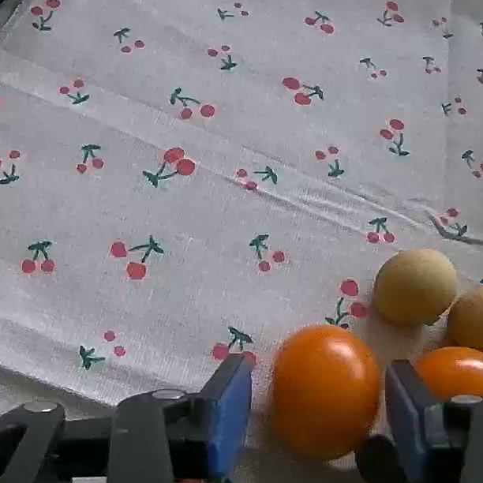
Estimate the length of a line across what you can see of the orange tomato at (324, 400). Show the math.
True size ≈ 3.7 cm
Opposite edges: (321, 460), (330, 325)
Apparent size = √((330 − 321)² + (460 − 325)²) = 135 px
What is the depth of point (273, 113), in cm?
22.6
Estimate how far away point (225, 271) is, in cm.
18.9
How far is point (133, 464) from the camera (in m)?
0.077
